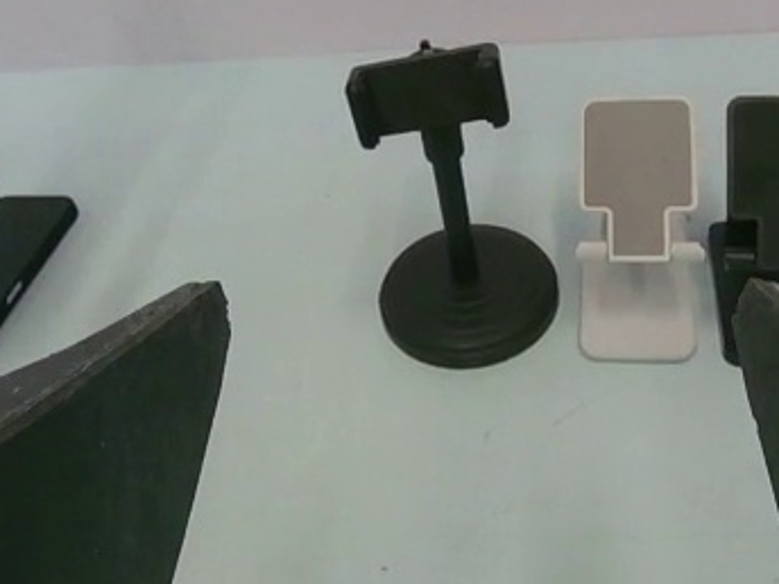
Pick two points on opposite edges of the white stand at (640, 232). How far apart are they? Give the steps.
Actual size: about 14.8 cm
Edge pixels: (640, 100), (640, 361)
Size in the image = 361 - 100 = 261 px
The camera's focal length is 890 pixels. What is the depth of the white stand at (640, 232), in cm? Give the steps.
Depth = focal length * actual size / size in the image = 890 * 14.8 / 261 = 50.5 cm
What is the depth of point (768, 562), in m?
0.41
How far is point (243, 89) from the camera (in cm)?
77.1
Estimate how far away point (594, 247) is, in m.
0.48
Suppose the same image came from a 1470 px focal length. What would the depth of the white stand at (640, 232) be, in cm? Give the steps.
Depth = focal length * actual size / size in the image = 1470 * 14.8 / 261 = 83.4 cm
